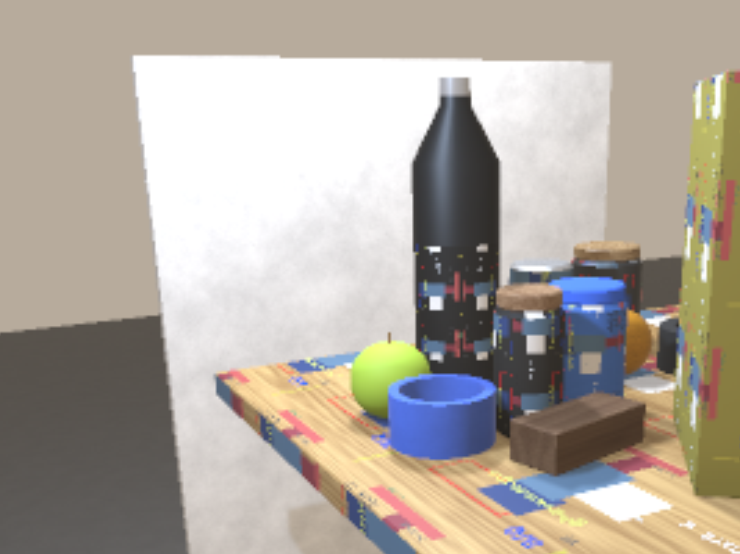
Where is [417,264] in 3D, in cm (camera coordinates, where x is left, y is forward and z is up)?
(-4.8, 89.1, 1.1)

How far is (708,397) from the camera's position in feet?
1.999

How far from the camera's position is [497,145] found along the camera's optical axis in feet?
4.574

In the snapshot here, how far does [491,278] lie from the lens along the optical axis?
0.878 m

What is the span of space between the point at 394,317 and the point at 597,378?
0.583 metres

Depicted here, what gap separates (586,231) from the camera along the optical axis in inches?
58.61

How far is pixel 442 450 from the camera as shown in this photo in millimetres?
719

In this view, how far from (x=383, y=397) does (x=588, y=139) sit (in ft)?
2.694

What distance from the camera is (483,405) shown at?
0.726 m

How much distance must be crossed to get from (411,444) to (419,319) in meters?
0.195

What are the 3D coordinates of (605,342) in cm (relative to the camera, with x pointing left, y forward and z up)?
(-21.9, 80.0, -6.0)

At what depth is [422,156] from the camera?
0.867m

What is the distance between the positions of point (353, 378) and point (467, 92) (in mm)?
295

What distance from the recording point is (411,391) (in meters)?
0.788
